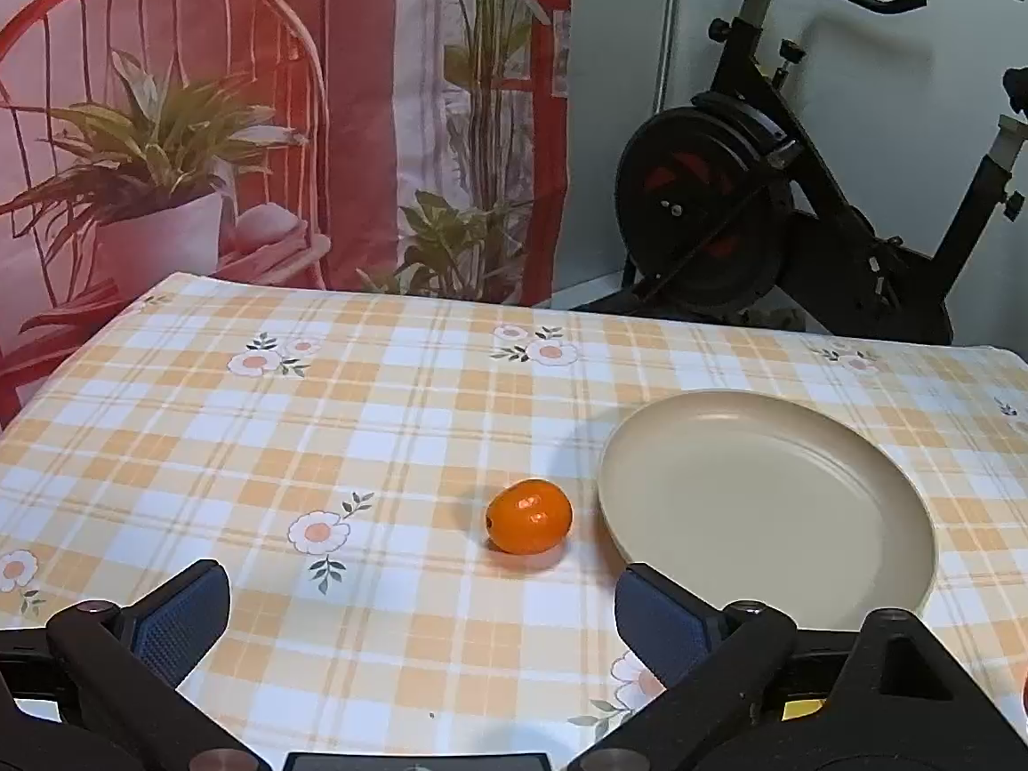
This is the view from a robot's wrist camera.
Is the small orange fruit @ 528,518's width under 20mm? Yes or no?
no
